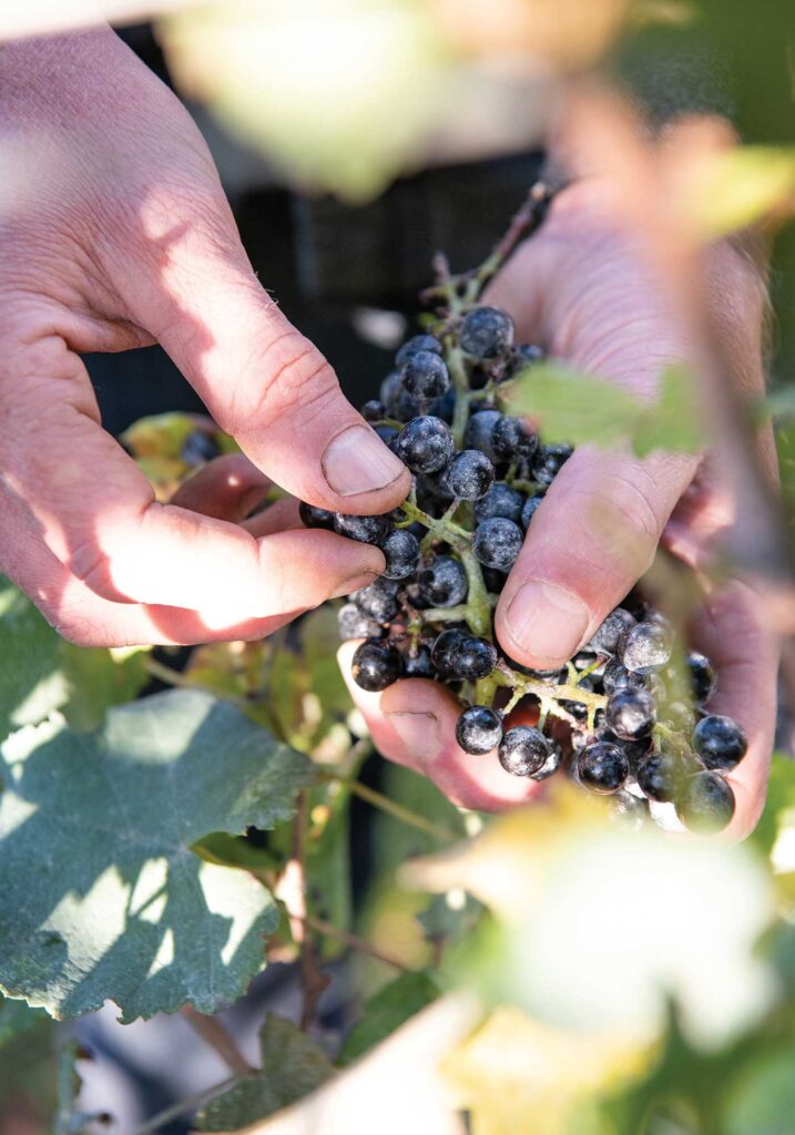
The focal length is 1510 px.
Question: How far back from the lens is the out-of-focus leaf at (612,920)? Measure in centimetres.
Answer: 21.6 cm

